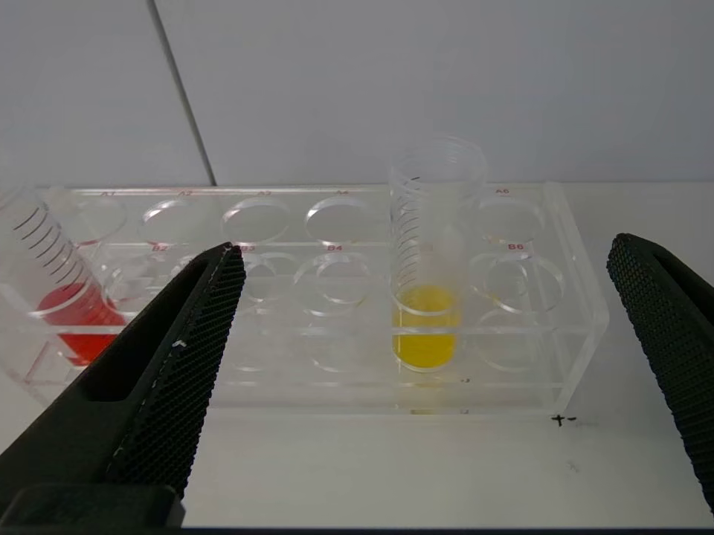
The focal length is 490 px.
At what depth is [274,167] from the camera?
342 millimetres

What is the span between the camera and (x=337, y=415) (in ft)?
0.734

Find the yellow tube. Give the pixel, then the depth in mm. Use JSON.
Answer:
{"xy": [430, 257], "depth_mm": 194}

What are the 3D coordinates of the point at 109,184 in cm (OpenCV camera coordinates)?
(-17.8, -6.0, 36.2)

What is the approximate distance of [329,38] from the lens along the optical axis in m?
0.275

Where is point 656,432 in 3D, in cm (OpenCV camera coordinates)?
(13.4, 7.4, 20.6)

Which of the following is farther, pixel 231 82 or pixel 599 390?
pixel 231 82

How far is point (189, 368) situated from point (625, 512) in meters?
0.184

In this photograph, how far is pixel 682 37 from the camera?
0.859ft

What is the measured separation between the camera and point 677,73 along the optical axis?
27.7 cm

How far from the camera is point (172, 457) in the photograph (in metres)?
0.085

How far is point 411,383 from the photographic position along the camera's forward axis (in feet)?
0.735

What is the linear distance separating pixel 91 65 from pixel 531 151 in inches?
10.94

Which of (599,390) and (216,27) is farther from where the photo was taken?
(216,27)

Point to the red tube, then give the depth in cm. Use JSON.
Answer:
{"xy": [46, 270], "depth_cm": 18.4}

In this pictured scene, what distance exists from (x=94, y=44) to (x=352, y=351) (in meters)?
0.229

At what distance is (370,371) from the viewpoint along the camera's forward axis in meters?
0.227

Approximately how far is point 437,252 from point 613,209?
18.6 centimetres

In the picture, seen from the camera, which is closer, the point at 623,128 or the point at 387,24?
the point at 387,24
